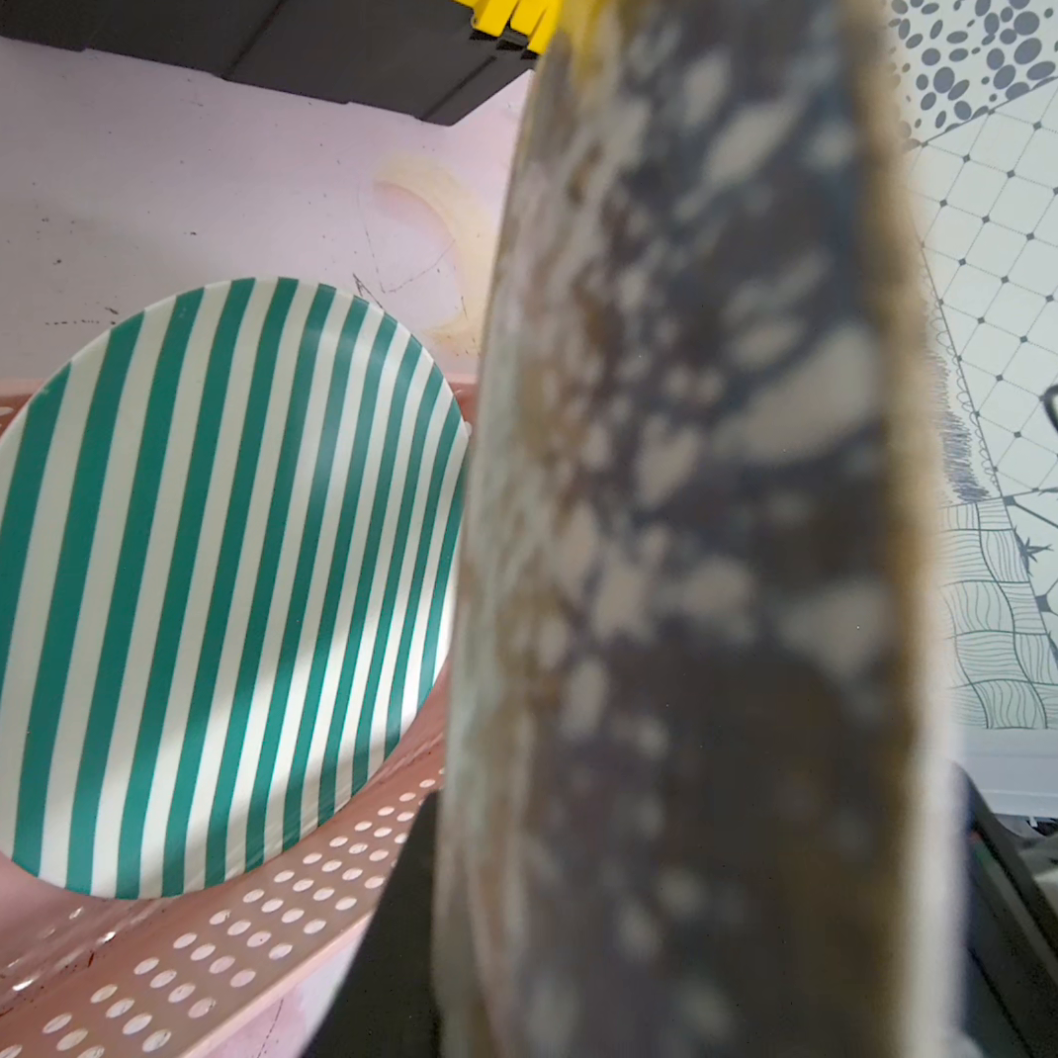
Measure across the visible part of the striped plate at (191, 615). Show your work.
Real size ≈ 23.1 cm
Edge pixels: (164, 894), (222, 284)
Size in the image = √((222 - 164)² + (894 - 284)²) = 613 px
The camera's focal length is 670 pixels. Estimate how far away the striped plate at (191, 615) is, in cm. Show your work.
Distance from the camera = focal length × real size / size in the image = 670 × 23.1 / 613 = 25.2 cm
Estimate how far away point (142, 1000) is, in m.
0.229
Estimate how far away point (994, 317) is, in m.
0.664
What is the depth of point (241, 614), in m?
0.282
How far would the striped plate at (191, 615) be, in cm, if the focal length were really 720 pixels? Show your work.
Distance from the camera = focal length × real size / size in the image = 720 × 23.1 / 613 = 27.1 cm
